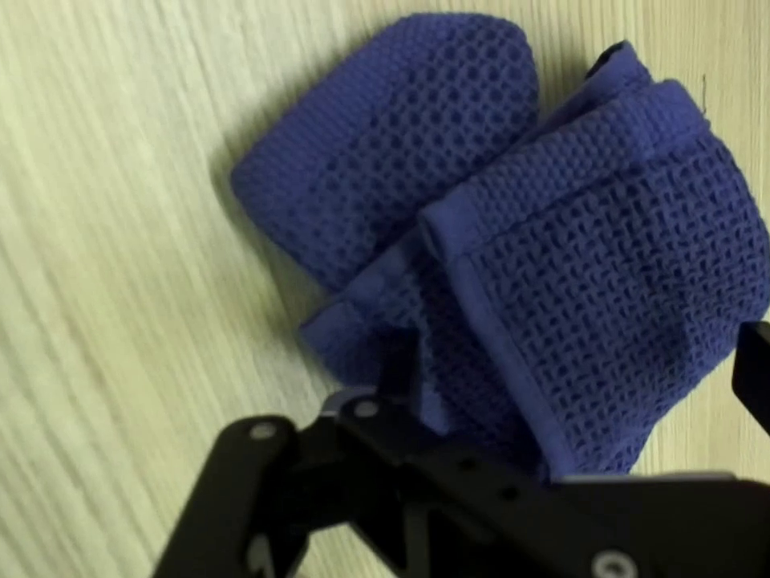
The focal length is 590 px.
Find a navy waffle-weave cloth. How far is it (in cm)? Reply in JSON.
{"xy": [600, 238], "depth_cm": 15.5}
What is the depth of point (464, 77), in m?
0.154
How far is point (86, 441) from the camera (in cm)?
14.4
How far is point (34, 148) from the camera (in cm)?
12.7
